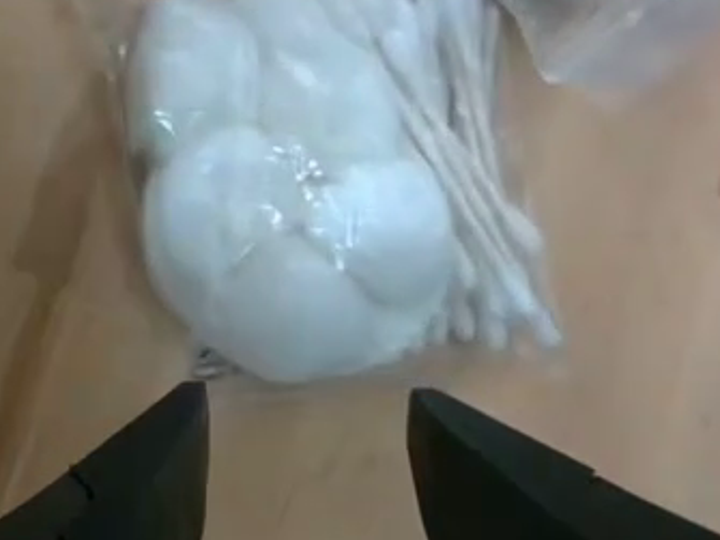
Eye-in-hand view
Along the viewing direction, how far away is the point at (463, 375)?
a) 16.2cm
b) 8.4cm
a) 16.2cm
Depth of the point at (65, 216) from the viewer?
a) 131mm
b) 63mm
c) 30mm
a) 131mm
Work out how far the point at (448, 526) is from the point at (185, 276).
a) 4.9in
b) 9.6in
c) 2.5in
c) 2.5in
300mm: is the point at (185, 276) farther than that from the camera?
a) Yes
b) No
b) No
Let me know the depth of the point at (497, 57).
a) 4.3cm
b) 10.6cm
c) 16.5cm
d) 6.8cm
c) 16.5cm
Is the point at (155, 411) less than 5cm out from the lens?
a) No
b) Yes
a) No
